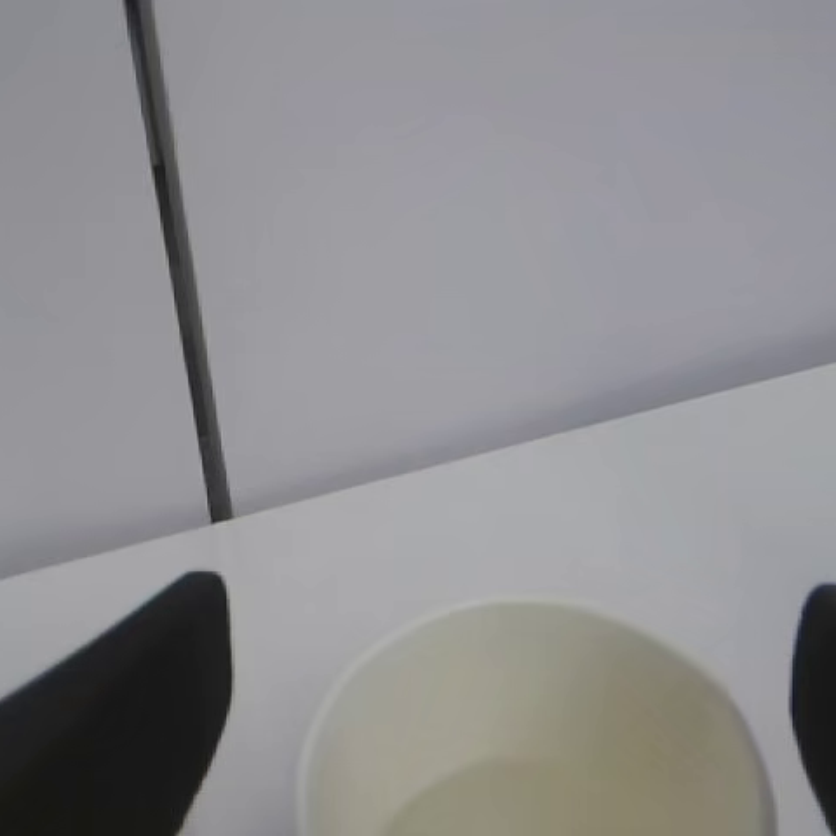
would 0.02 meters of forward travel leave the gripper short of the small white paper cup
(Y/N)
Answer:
Y
